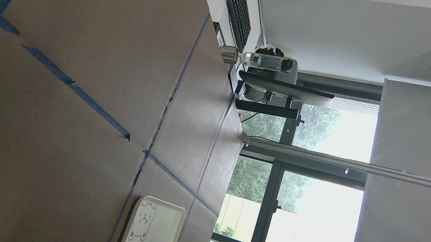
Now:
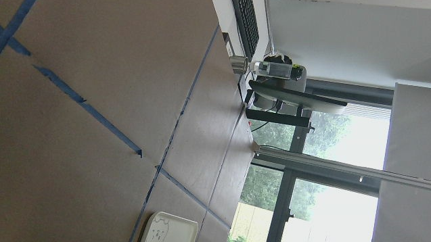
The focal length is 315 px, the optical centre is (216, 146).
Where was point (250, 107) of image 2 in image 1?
[240, 97]
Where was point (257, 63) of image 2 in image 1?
[248, 55]
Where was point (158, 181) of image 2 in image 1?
[146, 166]
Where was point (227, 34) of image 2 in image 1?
[217, 23]
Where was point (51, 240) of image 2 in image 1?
[38, 218]
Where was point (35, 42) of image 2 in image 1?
[25, 21]
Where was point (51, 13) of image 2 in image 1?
out of view
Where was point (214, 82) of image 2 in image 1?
[203, 70]
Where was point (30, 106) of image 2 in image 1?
[19, 84]
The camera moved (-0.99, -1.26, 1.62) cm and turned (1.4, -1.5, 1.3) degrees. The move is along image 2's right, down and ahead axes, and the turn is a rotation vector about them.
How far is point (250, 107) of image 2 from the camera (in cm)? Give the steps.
In image 1: (240, 97)
Lens distortion: small
Without the rotation = (240, 97) rotated by (-1.4, 1.5, -1.3) degrees = (247, 104)
Shift in x = 247 - 250 = -3 px, too small to triangulate
Depth: about 138.9 cm
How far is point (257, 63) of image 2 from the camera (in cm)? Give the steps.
In image 1: (248, 55)
Lens distortion: small
Without the rotation = (248, 55) rotated by (-1.4, 1.5, -1.3) degrees = (254, 62)
Shift in x = 254 - 257 = -3 px, too small to triangulate
Depth: about 153.7 cm
